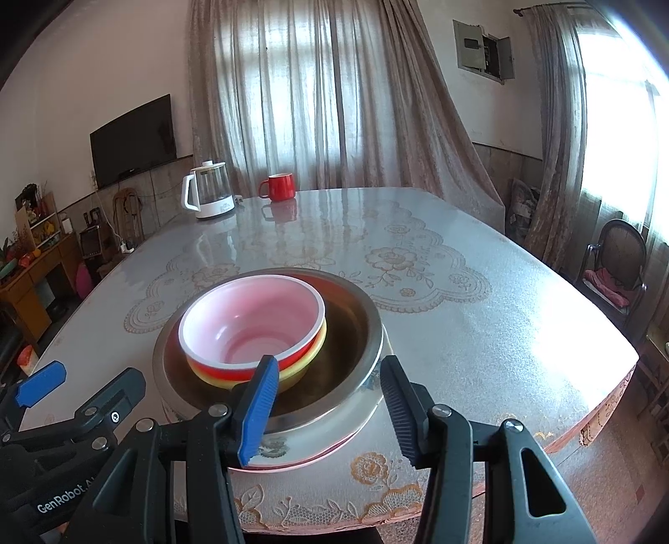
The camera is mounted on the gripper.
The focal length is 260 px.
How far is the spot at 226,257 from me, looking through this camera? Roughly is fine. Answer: About 0.45 meters.
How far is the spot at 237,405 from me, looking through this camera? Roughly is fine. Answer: About 0.08 meters.
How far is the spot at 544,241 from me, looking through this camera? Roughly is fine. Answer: About 1.65 meters.
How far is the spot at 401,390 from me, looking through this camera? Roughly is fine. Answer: About 0.09 meters.
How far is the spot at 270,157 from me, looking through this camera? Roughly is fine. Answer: About 1.69 meters.
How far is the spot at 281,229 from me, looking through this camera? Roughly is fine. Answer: About 0.56 meters.
